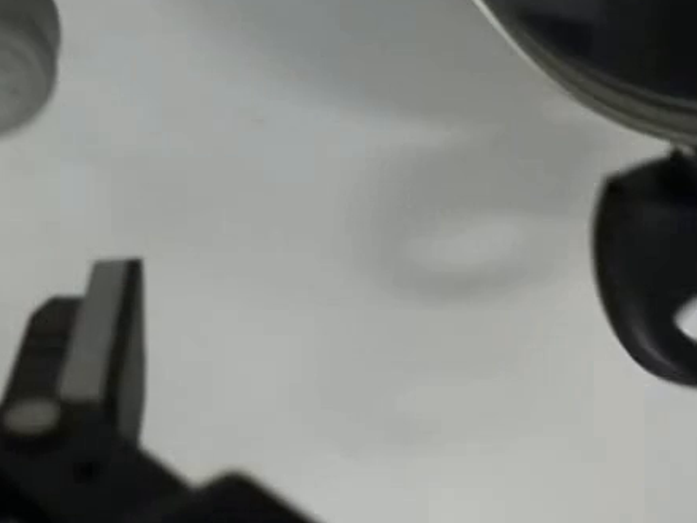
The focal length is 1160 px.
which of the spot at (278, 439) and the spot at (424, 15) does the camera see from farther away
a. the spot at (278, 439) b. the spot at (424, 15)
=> a.
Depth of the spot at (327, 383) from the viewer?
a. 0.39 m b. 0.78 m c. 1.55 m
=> a.
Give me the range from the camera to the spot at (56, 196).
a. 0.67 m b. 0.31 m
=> b.
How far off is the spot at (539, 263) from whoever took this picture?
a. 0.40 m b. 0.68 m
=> a.
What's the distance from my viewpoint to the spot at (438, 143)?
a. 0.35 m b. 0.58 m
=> a.
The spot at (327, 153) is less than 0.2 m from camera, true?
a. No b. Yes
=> a.
